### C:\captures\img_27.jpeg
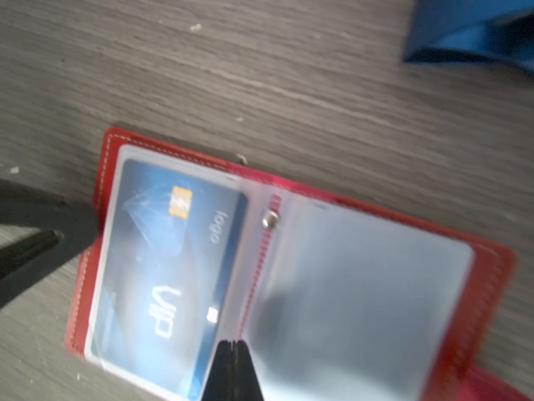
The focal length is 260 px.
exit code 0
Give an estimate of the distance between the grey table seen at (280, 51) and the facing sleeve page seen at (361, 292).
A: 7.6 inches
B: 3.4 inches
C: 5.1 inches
B
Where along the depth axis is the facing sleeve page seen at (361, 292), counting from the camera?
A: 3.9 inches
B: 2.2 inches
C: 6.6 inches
A
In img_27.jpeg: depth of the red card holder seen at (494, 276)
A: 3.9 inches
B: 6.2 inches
A
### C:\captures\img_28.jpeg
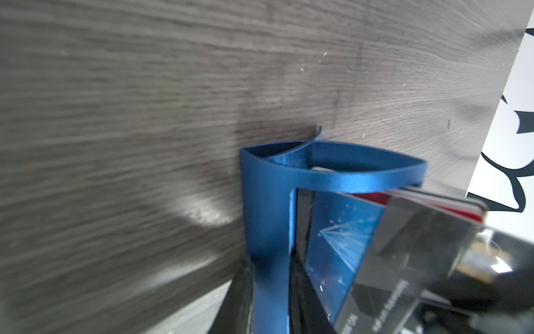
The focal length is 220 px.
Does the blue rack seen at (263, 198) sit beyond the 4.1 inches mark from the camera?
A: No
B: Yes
A
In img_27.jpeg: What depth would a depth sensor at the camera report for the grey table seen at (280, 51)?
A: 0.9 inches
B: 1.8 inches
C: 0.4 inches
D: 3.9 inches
D
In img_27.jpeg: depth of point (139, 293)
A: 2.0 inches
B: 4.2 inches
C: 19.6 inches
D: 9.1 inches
B
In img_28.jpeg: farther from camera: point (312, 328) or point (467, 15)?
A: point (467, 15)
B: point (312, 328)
A
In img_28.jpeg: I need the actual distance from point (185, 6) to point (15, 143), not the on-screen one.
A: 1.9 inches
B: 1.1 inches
A
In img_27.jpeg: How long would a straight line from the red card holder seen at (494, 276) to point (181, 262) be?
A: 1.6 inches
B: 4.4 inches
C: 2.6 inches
B
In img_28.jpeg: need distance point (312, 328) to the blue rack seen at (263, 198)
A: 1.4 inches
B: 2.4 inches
A
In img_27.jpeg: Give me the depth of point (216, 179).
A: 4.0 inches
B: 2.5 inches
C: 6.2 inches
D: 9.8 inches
A
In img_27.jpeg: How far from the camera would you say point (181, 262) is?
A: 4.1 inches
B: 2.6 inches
A
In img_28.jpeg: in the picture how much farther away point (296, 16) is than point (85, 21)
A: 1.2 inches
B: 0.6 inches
A
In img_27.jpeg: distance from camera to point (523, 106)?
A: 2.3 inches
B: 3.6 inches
B
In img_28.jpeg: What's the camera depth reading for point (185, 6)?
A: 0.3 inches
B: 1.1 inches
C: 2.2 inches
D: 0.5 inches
C
